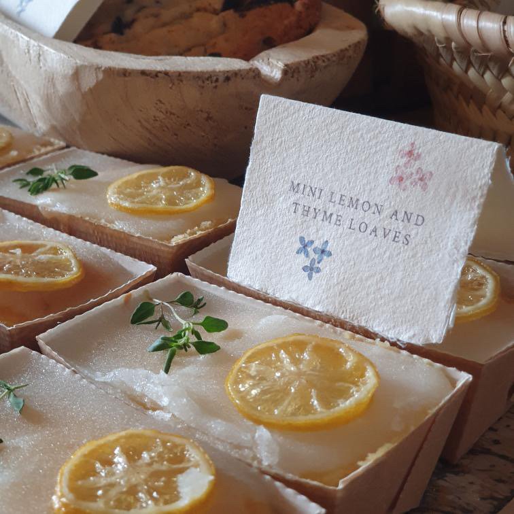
- straight-line distance the cardboard tray at (381, 471) to the mini lemon loaf cake at (255, 376): 39 millimetres.
- breadth of the thyme sprig at (181, 332): 23 millimetres.
- est. length of the mini lemon loaf cake at (255, 376): 99 millimetres.
- the candied lemon slice at (301, 383) camera depth: 255 millimetres.
